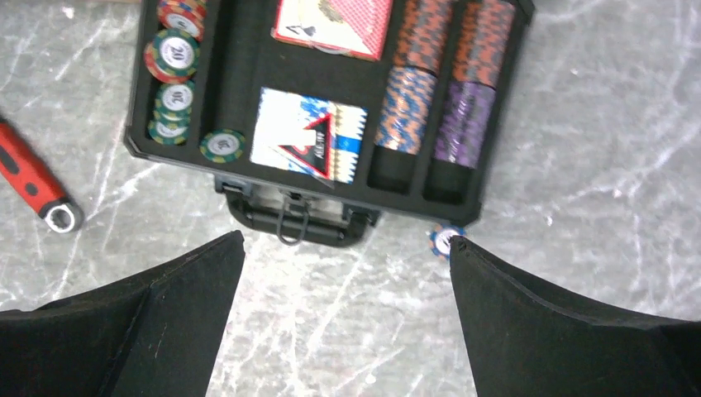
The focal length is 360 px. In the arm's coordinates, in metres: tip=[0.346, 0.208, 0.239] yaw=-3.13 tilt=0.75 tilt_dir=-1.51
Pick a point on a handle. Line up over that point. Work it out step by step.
Handle: at (25, 171)
Spot straight below the gripper: (360, 194)
Error right in the image ≈ -0.350 m
Error up in the image ≈ 0.020 m
Image right, in the arm's axes = (cos(yaw), sin(yaw)) = (cos(-3.13), sin(-3.13)) = (-1.000, -0.012)
Image up, in the arm's axes = (-sin(yaw), cos(yaw)) = (0.012, -1.000)
Move = error right × image right + error up × image up = -0.350 × (-1.000, -0.012) + 0.020 × (0.012, -1.000) = (0.350, -0.016) m
New position = tip + move = (0.346, 0.208) + (0.350, -0.016) = (0.696, 0.192) m
Length of the move = √(0.350² + (-0.016)²) = 0.350 m
Lined up already (within 0.02 m)? 0.350 ≥ 0.02, so no
